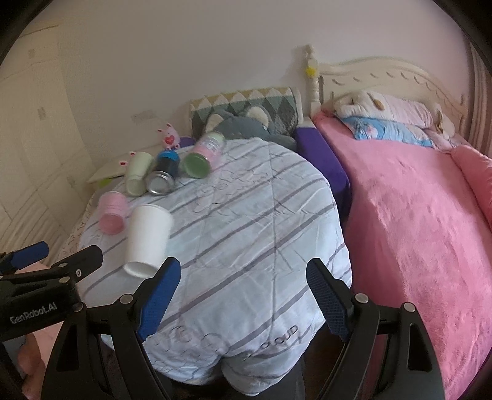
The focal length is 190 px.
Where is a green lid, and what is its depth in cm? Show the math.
Location: (197, 167)
Edge pixels: (186, 155), (206, 176)
Size in pixels = √((206 - 186)² + (176 - 155)²) = 29 px
Real size ≈ 6.4 cm
Distance = focal length × real size / size in pixels = 190 × 6.4 / 29 = 41.9 cm
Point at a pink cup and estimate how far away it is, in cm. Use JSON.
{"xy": [113, 206], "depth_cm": 31.0}
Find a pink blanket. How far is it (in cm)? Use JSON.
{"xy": [398, 203], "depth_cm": 45.1}
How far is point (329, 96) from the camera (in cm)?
100.7
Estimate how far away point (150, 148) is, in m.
1.482
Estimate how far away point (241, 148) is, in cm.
49.8
